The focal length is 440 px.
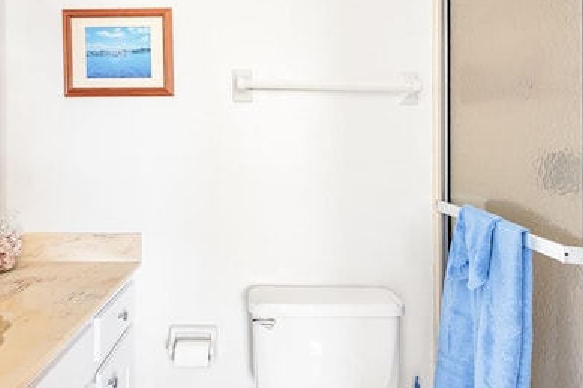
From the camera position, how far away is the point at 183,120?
1690mm

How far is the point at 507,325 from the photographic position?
4.10ft

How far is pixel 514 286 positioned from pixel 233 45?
4.03ft

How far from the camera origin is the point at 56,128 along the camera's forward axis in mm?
1647

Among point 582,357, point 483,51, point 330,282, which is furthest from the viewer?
point 330,282

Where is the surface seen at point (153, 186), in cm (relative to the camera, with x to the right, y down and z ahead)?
(-56, -3, 171)

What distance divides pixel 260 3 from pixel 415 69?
0.67 m

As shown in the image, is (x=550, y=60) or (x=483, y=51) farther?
(x=483, y=51)

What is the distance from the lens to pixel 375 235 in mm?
1817

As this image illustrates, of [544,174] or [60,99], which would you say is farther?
[60,99]

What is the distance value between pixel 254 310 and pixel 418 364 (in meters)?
0.73

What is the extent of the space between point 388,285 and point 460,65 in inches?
34.8

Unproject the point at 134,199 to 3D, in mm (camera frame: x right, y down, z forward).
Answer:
(-635, 23, 1707)

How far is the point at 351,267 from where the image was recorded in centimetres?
181

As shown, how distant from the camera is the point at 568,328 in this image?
121 cm

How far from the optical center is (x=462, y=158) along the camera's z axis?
170 centimetres

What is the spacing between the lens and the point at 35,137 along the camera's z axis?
1642 millimetres

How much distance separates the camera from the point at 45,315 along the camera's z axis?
1164 millimetres

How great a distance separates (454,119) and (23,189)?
1.71m

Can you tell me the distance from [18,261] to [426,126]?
1.70 meters

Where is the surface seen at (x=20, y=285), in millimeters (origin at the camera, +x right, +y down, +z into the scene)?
(-905, 304, 1395)

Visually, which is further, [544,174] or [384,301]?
[384,301]

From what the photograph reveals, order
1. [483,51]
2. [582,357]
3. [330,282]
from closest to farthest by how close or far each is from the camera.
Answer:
[582,357] → [483,51] → [330,282]
